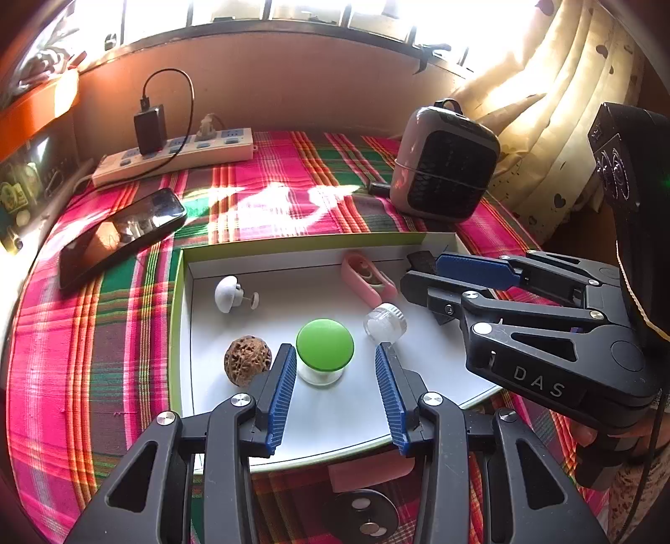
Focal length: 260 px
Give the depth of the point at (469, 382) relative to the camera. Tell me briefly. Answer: Maybe 17.4 centimetres.
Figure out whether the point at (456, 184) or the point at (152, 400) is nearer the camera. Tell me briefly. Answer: It's the point at (152, 400).
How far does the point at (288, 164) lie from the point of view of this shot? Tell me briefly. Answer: The depth is 32.4 centimetres.
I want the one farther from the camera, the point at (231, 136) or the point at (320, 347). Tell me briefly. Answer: The point at (231, 136) is farther.
